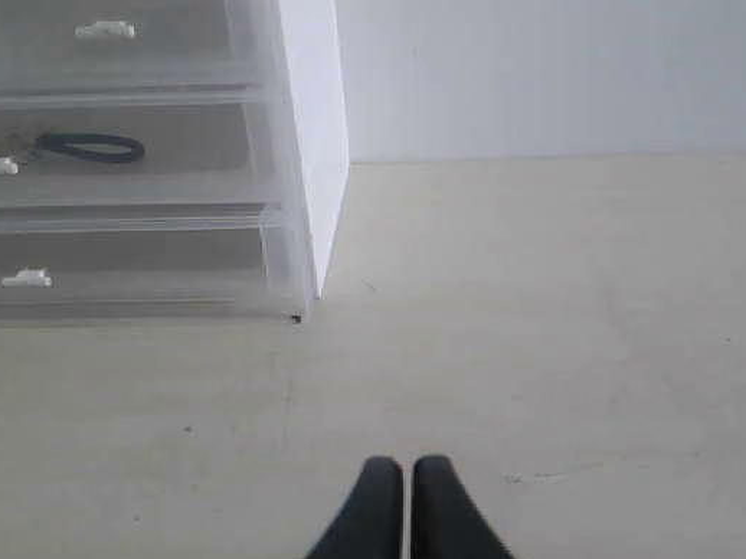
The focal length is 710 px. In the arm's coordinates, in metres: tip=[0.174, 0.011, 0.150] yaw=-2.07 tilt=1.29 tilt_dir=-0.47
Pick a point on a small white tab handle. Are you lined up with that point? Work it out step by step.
Small white tab handle: pixel (104, 29)
Spot straight below the gripper: below the image
Error right in the image: about -0.161 m
Error up in the image: about 0.310 m
Image right, in the arm's axes = (cos(yaw), sin(yaw)) = (cos(-2.07), sin(-2.07)) = (-0.479, -0.878)
Image up, in the arm's axes = (-sin(yaw), cos(yaw)) = (0.878, -0.479)
Move = error right * image right + error up * image up = -0.161 * (-0.479, -0.878) + 0.310 * (0.878, -0.479) = (0.349, -0.007) m
Goal = tip + move = (0.174, 0.011) + (0.349, -0.007) = (0.523, 0.004) m
Length of the move = sqrt(0.349^2 + (-0.007)^2) = 0.349 m
Lined up (within 0.02 m)? 0.349 >= 0.02, so no
